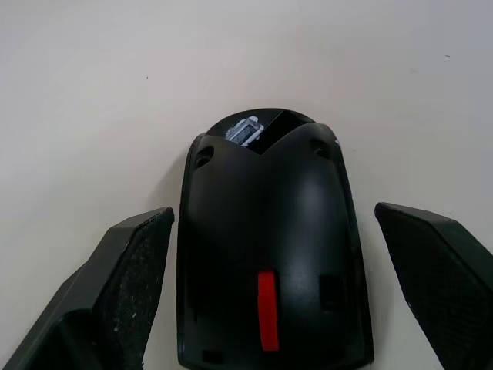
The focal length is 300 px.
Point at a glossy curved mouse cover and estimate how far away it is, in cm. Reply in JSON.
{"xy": [273, 297], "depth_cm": 7.9}
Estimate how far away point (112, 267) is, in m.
0.060
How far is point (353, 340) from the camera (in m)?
0.079
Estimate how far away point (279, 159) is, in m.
0.101
